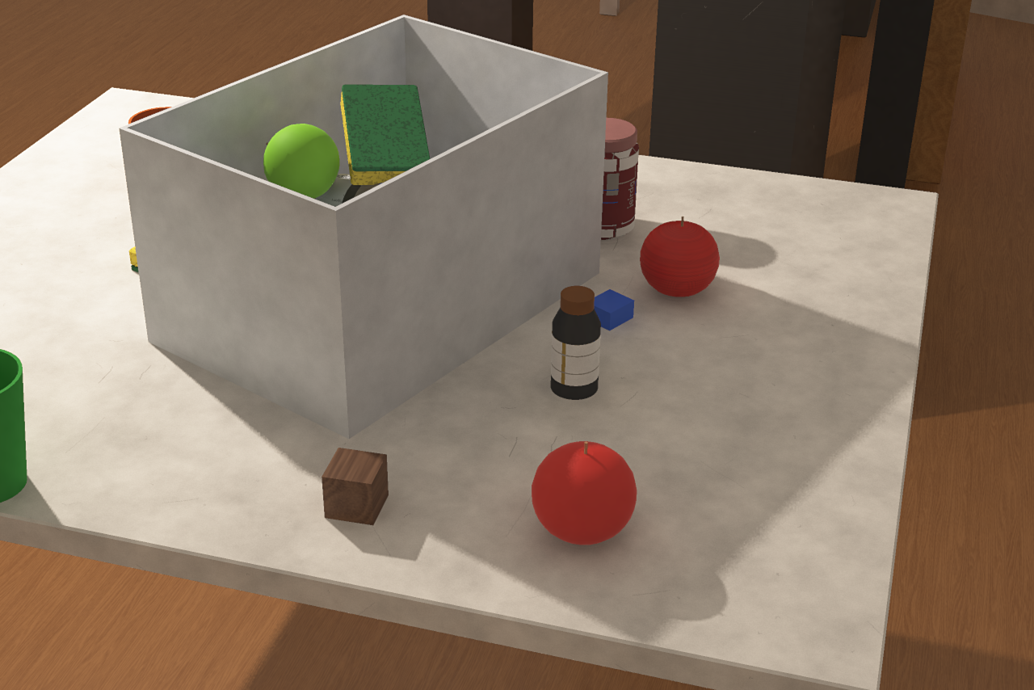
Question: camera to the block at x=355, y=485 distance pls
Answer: 1.19 meters

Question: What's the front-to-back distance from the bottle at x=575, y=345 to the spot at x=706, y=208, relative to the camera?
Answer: 0.36 meters

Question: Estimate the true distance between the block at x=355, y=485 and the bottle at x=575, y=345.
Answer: 0.26 meters

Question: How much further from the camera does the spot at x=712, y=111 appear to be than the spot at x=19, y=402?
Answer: 1.15 meters

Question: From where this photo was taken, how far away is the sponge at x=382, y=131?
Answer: 1.42 meters

